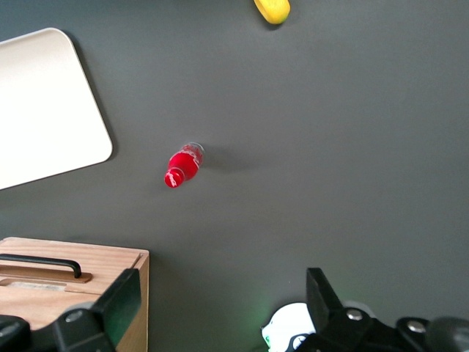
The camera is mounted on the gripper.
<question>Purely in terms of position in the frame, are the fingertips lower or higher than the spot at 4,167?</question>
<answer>lower</answer>
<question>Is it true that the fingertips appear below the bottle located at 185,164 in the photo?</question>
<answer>yes</answer>
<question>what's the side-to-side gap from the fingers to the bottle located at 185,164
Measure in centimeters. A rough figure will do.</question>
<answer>8 cm left</answer>
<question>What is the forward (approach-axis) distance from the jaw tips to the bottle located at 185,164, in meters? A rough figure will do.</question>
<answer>0.31 m</answer>
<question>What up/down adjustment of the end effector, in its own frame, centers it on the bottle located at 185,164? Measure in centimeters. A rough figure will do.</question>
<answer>3 cm up</answer>
